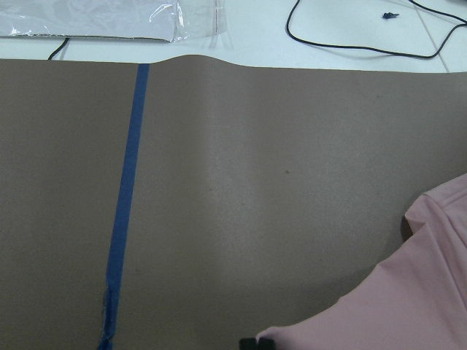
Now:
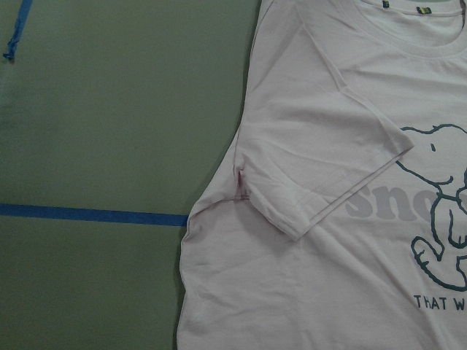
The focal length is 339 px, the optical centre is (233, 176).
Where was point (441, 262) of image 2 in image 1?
out of view
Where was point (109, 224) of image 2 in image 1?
out of view
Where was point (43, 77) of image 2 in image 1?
out of view
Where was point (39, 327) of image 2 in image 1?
out of view
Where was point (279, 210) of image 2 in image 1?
out of view
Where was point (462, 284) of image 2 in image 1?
out of view
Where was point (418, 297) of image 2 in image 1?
out of view
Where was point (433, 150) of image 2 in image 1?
out of view
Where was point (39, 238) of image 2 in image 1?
out of view
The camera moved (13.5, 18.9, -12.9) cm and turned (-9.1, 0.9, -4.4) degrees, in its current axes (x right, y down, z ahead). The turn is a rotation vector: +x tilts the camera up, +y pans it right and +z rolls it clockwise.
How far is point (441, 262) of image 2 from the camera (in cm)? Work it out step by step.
In image 1: out of view, so can't triangulate
Depth by eye ≈ 30.4 cm
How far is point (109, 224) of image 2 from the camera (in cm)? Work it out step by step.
In image 1: out of view, so can't triangulate
Depth by eye ≈ 28.4 cm
